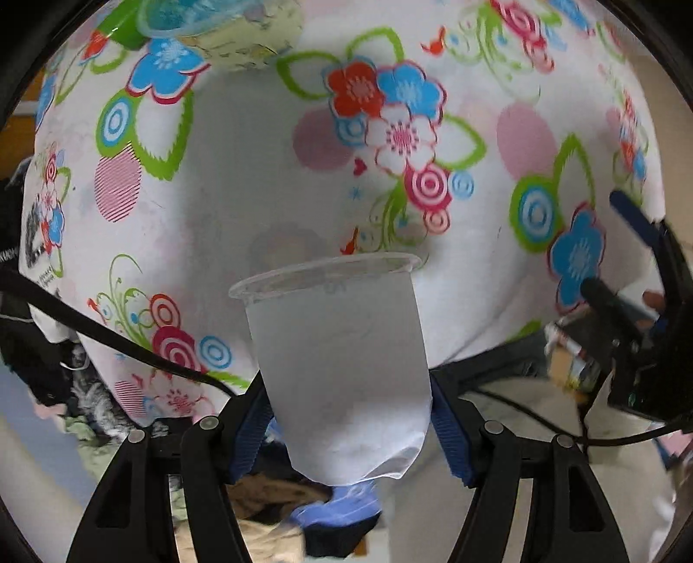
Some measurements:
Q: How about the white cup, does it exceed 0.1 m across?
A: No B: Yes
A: A
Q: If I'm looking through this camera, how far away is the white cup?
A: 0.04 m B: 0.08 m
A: B
